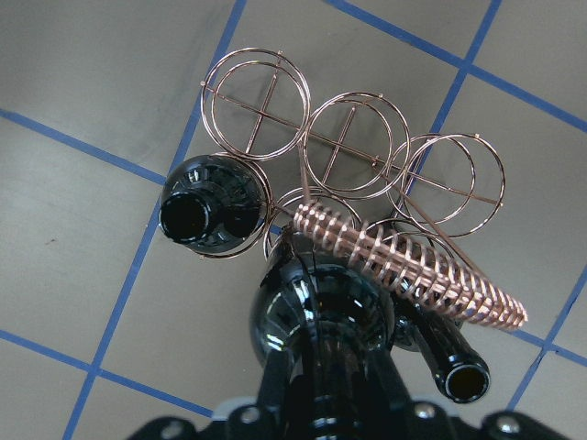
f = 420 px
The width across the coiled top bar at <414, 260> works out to 0.021 meters.
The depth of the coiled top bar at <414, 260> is 0.157 meters.
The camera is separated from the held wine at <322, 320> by 0.171 meters.
